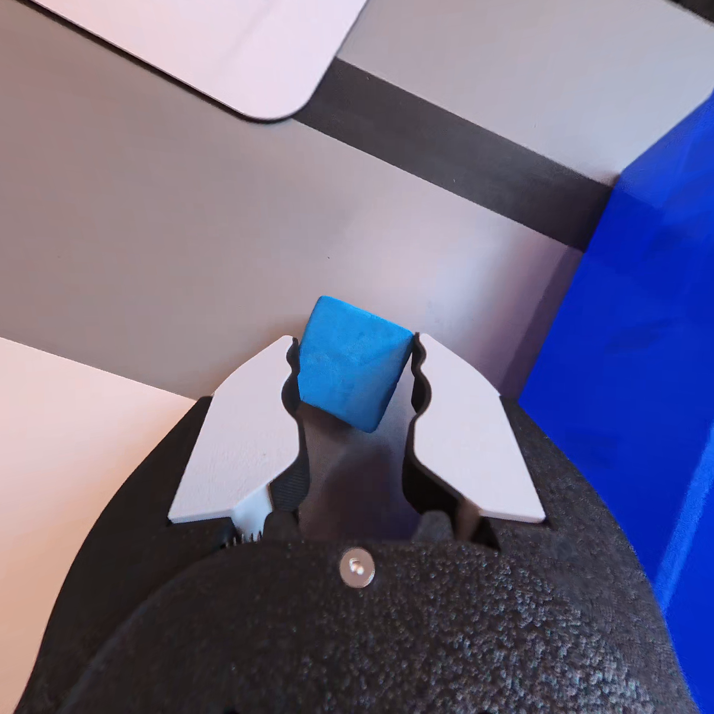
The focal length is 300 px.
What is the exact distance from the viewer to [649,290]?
11.9 centimetres

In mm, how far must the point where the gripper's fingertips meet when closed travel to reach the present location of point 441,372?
53

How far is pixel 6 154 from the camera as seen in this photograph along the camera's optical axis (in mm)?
161

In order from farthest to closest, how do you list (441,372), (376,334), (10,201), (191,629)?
(10,201) → (376,334) → (441,372) → (191,629)

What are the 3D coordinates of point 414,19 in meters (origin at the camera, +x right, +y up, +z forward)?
(0.036, 0.210, 0.187)

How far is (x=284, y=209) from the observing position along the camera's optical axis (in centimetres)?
17.2

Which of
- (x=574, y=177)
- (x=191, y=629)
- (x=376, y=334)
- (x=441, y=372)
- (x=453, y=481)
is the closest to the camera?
(x=191, y=629)

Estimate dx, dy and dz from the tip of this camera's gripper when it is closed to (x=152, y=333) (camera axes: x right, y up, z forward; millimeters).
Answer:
(-110, 4, 17)

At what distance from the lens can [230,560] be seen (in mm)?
50

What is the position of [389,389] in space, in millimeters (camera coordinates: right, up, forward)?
(15, -15, 136)

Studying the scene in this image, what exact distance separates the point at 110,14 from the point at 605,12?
0.306 metres

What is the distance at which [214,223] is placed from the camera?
0.168 m

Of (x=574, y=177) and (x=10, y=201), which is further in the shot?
(x=574, y=177)

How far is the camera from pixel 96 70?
0.168 meters

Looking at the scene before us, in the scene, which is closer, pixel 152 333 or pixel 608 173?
pixel 152 333

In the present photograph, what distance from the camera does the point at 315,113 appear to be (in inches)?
6.98

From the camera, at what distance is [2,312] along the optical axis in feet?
0.510

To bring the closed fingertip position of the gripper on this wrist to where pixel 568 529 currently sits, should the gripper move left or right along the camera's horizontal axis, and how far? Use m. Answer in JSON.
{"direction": "right", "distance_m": 0.041}

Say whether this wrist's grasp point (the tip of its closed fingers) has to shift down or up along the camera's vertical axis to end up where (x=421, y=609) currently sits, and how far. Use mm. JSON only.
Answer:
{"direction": "down", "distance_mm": 46}

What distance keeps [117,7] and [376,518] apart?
31.9 centimetres

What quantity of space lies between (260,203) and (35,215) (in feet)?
0.386

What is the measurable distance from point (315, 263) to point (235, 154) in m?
0.077

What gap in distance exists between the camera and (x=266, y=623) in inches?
1.71

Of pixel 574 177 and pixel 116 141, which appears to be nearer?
pixel 116 141

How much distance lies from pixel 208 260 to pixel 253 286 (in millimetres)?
28

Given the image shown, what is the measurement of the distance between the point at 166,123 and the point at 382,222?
0.440ft

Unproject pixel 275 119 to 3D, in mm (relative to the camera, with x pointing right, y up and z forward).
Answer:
(-48, 138, 175)
